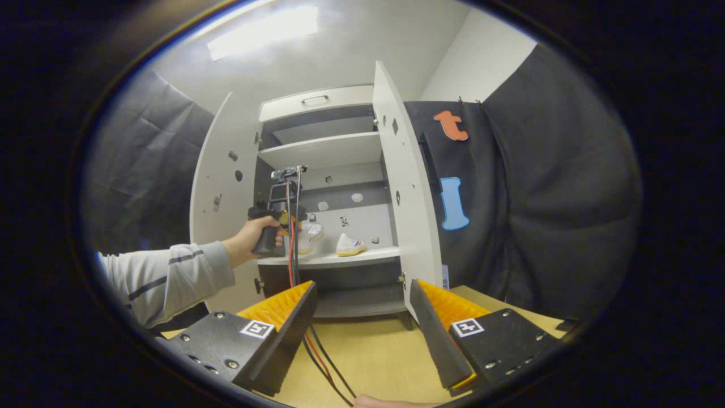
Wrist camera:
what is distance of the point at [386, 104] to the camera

I'd say 0.408 m.

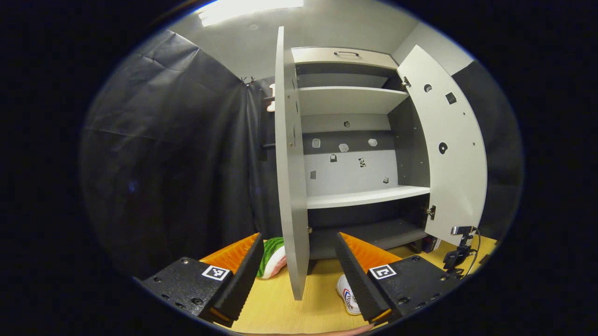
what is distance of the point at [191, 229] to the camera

I'd say 0.460 m.

